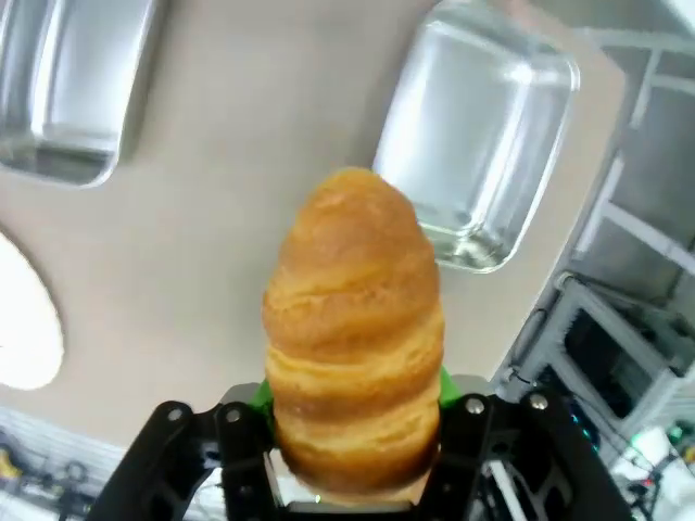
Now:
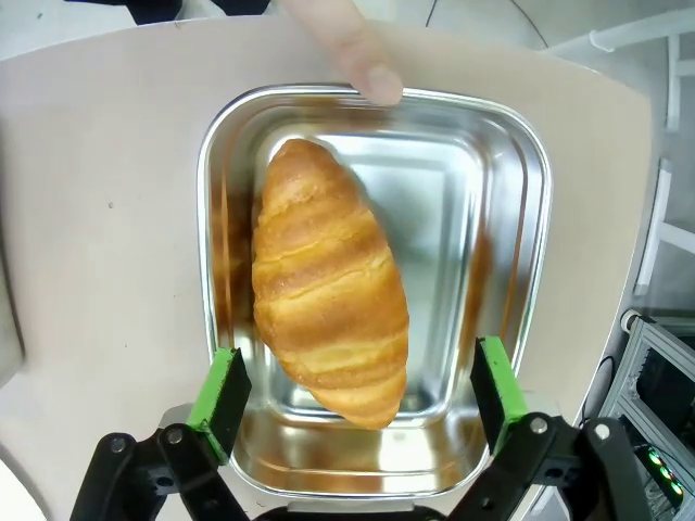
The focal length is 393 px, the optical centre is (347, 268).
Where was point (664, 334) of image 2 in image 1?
[595, 297]
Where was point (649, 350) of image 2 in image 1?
[580, 309]
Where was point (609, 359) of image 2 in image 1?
[541, 312]
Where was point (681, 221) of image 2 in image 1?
[626, 206]
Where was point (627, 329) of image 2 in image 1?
[560, 287]
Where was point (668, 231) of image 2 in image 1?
[612, 210]
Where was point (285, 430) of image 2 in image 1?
hidden
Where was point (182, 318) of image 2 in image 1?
[324, 126]
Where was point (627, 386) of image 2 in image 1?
[555, 339]
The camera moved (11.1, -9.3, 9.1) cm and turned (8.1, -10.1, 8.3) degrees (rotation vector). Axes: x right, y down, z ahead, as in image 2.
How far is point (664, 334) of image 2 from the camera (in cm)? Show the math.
Same point in image 1: (595, 297)
Lens distortion: too large to triangulate
Depth: about 94.8 cm
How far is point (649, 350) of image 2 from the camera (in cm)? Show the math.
Same point in image 1: (580, 309)
Lens distortion: too large to triangulate
Depth: about 102.9 cm
